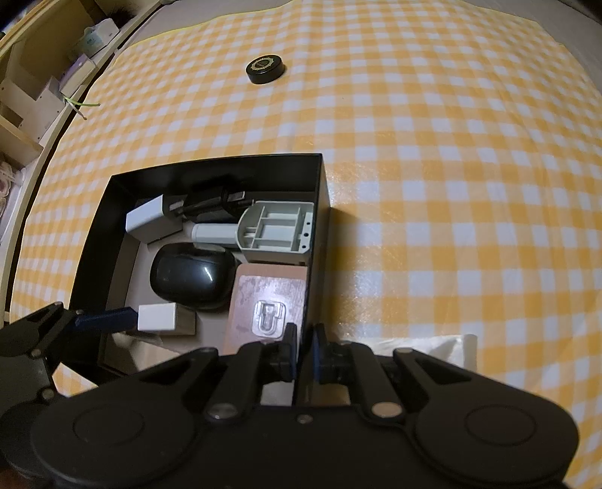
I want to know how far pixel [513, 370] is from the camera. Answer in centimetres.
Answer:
16 centimetres
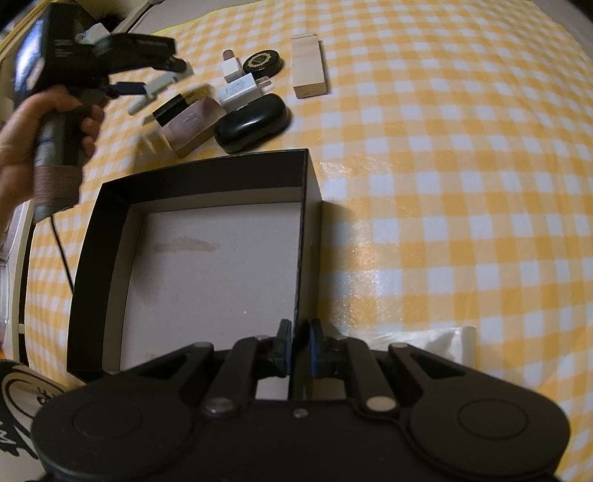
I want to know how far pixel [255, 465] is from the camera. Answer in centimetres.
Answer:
4 centimetres
